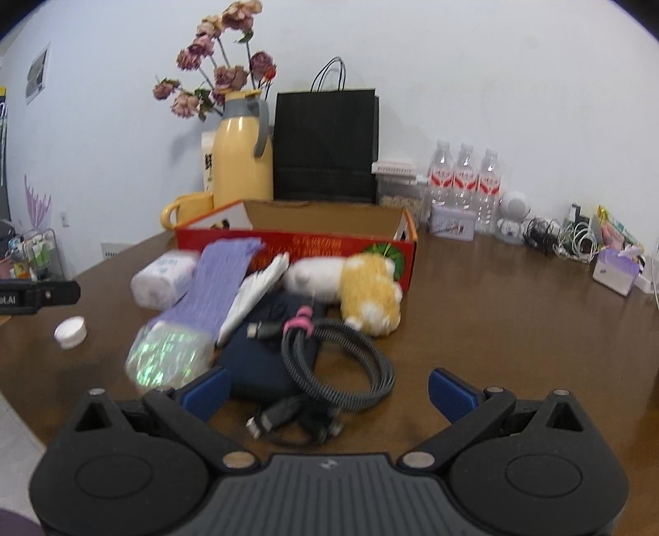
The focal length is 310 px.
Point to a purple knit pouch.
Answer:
(218, 289)

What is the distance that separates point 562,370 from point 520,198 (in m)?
0.559

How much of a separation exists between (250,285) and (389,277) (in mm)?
140

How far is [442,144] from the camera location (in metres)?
0.663

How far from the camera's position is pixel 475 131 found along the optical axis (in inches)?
25.33

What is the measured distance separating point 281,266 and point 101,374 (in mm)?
205

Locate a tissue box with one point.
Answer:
[616, 274]

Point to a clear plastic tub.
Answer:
[170,356]

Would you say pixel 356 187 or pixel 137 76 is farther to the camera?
pixel 137 76

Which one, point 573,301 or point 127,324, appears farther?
point 573,301

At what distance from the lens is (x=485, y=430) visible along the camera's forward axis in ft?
0.220

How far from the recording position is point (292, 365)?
20.6cm

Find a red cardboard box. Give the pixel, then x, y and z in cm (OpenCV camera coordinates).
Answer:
(330, 248), at (-0.1, -5.9, 36.5)

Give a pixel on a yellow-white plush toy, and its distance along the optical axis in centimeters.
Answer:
(363, 289), 28.4 centimeters

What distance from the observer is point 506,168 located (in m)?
0.661

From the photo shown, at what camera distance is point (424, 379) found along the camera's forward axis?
0.802 feet

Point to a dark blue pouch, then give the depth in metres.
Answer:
[255,363], 0.217 metres

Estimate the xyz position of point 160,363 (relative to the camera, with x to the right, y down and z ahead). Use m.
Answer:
(-0.112, 0.043, 0.176)

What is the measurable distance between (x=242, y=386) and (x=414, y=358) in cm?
15.5

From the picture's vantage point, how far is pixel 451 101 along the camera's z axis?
0.626 metres

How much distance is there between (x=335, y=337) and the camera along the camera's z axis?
261mm

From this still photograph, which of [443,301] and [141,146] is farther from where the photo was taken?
[141,146]

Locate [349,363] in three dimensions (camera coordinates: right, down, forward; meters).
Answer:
(0.016, 0.057, 0.262)
